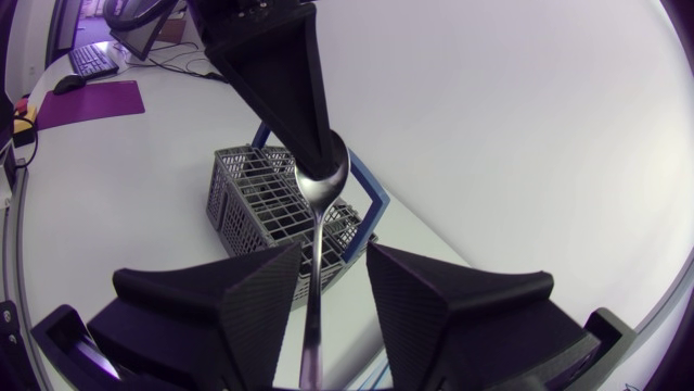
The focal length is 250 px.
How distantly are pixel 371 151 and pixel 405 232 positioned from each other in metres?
0.290

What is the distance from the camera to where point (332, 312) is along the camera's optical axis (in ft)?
1.105

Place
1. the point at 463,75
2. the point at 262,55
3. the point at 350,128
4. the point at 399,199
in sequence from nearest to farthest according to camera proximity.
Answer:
the point at 262,55 < the point at 463,75 < the point at 399,199 < the point at 350,128

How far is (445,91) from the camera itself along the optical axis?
1.969 ft

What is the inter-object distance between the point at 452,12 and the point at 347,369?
0.841 m

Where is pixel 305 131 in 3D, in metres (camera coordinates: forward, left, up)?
(0.115, 0.015, 0.024)

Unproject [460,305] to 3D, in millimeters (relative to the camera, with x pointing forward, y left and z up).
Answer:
(42, -26, -25)

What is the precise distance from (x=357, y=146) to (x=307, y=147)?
2.281 feet

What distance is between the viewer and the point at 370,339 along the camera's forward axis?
0.321 metres

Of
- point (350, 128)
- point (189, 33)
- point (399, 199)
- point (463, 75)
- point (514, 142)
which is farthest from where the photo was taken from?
point (189, 33)

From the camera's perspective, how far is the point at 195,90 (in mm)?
692

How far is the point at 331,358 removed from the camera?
0.271 meters

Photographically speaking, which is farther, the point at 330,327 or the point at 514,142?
the point at 514,142

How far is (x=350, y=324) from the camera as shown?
0.331 m

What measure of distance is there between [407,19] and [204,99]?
67.5 centimetres

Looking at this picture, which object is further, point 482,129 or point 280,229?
point 482,129

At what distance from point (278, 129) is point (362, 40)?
2.442ft

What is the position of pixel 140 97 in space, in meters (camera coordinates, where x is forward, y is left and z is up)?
(0.507, 0.561, 0.245)

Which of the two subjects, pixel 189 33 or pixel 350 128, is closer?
pixel 350 128

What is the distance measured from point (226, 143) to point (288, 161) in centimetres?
26.1

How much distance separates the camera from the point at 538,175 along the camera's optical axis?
0.487 m

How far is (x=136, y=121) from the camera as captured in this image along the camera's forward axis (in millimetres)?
434

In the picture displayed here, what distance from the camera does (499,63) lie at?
0.489 m
